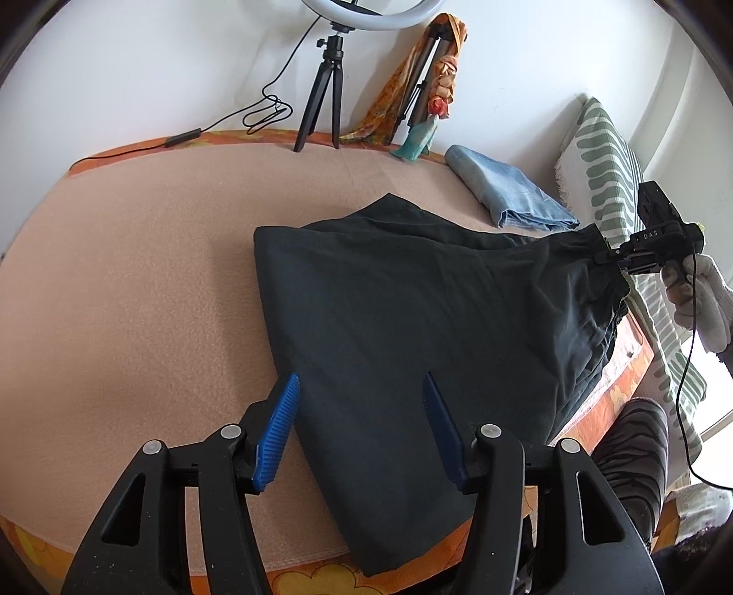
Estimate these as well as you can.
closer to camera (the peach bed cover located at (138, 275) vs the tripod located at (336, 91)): The peach bed cover.
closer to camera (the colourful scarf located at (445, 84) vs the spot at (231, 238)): The spot at (231, 238).
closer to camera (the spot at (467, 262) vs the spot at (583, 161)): The spot at (467, 262).
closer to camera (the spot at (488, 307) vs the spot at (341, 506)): The spot at (341, 506).
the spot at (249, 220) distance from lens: 10.5 inches.
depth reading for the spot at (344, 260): 9.3 inches.
